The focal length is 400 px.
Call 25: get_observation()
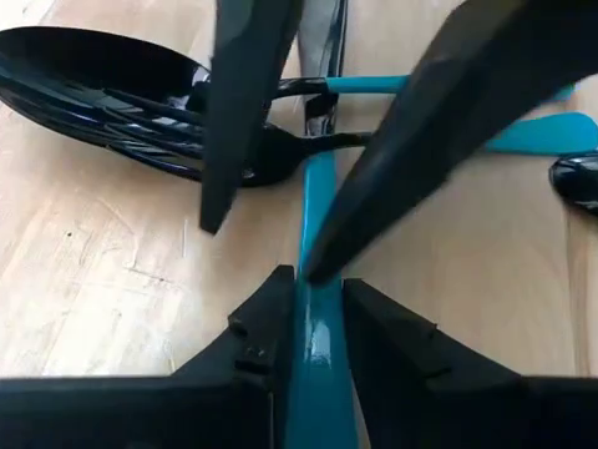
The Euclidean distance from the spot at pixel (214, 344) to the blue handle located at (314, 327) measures 28 mm.
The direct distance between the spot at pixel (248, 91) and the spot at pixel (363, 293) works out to 52 mm.
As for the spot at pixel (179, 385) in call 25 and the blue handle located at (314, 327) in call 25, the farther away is the blue handle located at (314, 327) in call 25.
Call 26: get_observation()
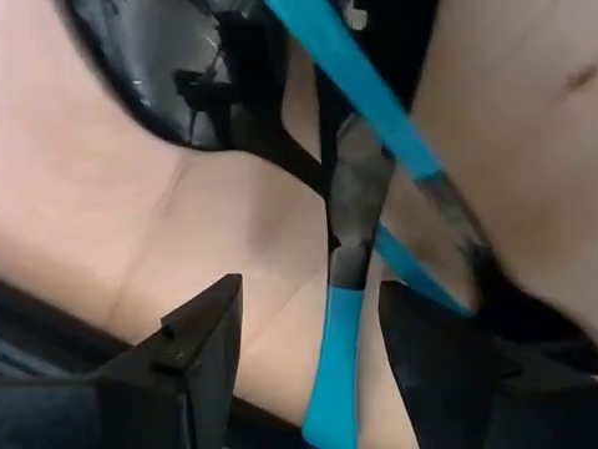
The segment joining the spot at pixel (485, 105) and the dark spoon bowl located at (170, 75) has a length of 64 mm.
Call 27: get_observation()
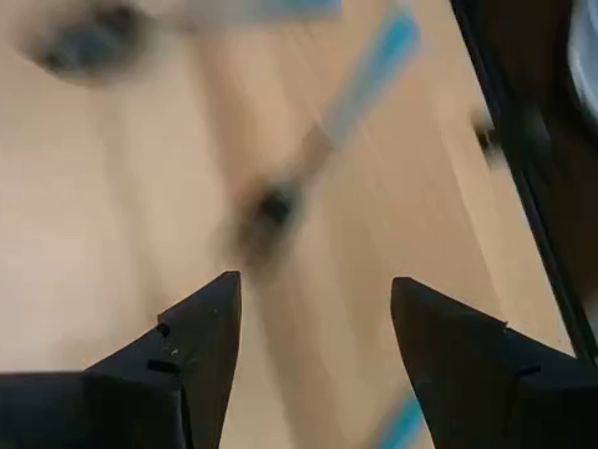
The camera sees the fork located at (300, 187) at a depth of 207 mm.
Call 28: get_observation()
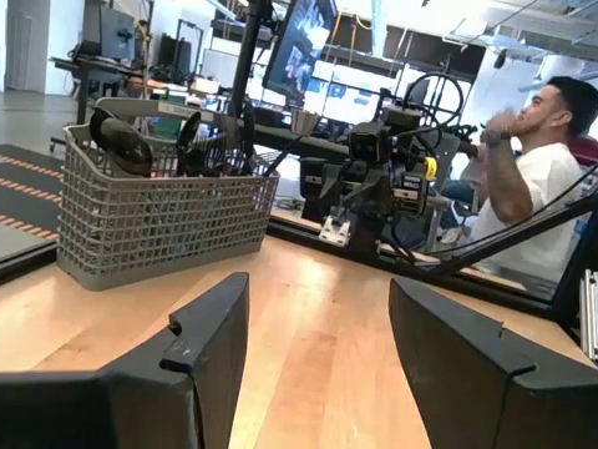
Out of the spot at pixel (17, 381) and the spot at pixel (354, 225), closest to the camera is the spot at pixel (17, 381).
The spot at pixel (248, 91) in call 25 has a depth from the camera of 67 mm.
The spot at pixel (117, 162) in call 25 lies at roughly 123 mm from the camera.
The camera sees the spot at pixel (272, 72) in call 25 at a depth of 66 mm.
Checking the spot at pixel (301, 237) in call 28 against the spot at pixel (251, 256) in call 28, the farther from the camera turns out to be the spot at pixel (301, 237) in call 28.
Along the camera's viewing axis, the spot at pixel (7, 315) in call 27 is 154 mm out.
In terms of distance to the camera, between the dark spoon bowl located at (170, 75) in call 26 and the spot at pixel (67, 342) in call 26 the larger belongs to the spot at pixel (67, 342) in call 26.
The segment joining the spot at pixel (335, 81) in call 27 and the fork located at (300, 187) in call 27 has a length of 68 mm.
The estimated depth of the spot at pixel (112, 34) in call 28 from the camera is 3636 mm.
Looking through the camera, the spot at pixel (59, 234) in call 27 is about 167 mm away.
